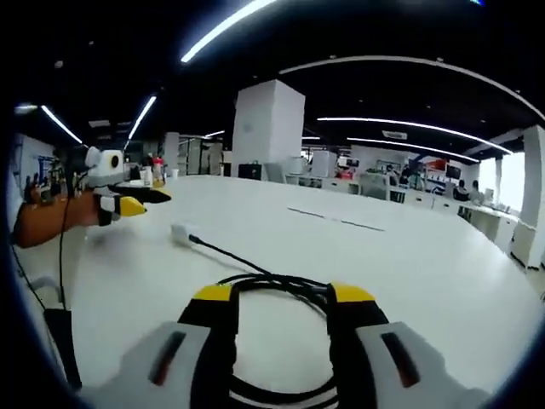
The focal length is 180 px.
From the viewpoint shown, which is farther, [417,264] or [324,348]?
[417,264]

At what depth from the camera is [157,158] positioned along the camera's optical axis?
2.787 ft

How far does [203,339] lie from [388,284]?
9.17 inches

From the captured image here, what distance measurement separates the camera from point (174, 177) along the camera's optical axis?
4.833 feet

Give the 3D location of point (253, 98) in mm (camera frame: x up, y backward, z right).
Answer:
(2255, -3176, -600)

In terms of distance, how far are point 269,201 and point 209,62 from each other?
3230 mm

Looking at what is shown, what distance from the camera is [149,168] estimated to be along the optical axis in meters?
0.821

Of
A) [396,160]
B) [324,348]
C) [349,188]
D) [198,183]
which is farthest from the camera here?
[396,160]

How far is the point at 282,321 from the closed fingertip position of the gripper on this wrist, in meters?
0.055

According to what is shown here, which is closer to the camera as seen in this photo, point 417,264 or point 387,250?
point 417,264

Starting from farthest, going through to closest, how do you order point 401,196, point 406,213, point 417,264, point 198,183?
point 401,196
point 198,183
point 406,213
point 417,264

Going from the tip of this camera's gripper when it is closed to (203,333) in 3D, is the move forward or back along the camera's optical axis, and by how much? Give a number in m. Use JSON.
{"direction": "back", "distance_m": 0.072}

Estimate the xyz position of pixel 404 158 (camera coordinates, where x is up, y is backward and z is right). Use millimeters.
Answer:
(1631, -4735, 3957)

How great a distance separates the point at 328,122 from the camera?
516.6cm

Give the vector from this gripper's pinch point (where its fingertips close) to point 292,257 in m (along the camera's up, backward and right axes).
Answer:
(-0.022, -0.146, 0.004)

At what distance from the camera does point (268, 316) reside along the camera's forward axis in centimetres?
15.1

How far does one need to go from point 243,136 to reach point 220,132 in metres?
2.631

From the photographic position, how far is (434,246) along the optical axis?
0.999ft

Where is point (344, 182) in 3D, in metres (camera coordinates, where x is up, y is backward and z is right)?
(0.359, -2.431, 0.876)

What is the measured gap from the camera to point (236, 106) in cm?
345.1

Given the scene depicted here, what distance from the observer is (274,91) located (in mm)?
2891

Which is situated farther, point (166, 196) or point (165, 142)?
point (165, 142)

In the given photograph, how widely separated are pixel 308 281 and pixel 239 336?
100 millimetres

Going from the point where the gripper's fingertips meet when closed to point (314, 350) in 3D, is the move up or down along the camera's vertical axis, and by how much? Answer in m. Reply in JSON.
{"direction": "down", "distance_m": 0.061}

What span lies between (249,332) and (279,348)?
31 mm

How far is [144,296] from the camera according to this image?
137 mm

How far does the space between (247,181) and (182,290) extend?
4.539 feet
